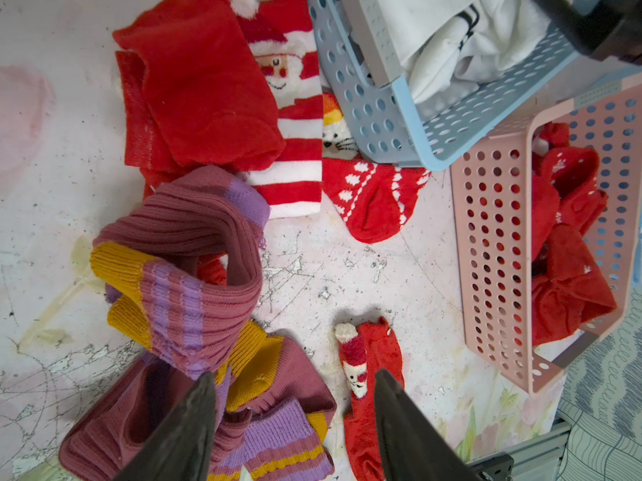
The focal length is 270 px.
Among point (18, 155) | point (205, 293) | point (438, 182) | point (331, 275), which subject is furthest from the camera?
point (438, 182)

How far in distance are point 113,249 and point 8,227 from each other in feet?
0.27

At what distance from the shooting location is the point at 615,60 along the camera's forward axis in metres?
0.43

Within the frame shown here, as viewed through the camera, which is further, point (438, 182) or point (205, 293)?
point (438, 182)

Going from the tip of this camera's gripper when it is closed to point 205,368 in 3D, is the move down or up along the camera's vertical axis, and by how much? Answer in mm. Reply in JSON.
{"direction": "down", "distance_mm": 22}

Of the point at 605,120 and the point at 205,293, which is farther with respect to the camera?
the point at 605,120

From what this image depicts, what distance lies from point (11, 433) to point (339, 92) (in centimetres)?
34.5

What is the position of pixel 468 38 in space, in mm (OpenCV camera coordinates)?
(105, -137, 202)

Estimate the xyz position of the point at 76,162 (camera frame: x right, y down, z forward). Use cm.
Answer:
(-16.3, -4.9, 16.4)

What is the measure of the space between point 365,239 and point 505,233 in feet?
0.46

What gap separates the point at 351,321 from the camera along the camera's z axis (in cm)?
30.2

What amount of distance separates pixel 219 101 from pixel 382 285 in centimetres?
23.7

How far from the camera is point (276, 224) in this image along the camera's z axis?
0.784ft

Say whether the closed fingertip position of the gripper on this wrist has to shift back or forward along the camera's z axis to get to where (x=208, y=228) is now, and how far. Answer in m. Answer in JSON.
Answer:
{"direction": "forward", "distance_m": 0.081}

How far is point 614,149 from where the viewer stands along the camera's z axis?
1.161 feet

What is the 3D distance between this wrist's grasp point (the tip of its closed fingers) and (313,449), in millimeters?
230

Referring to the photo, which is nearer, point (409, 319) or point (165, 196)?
point (165, 196)

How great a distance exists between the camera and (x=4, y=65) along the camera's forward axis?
0.456ft

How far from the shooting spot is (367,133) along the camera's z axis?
0.23 meters

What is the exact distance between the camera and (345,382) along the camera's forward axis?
0.32 m

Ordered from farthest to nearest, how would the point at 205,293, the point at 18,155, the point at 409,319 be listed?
the point at 409,319 > the point at 18,155 > the point at 205,293

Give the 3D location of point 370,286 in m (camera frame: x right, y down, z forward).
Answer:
(0.053, 0.047, 0.304)

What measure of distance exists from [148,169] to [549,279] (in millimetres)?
415

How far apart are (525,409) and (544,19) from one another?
1.857 ft

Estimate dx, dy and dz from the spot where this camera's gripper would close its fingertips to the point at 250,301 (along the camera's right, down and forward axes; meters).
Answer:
(-0.027, -0.019, 0.042)

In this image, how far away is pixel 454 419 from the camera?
430 millimetres

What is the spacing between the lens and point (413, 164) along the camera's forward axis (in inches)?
8.01
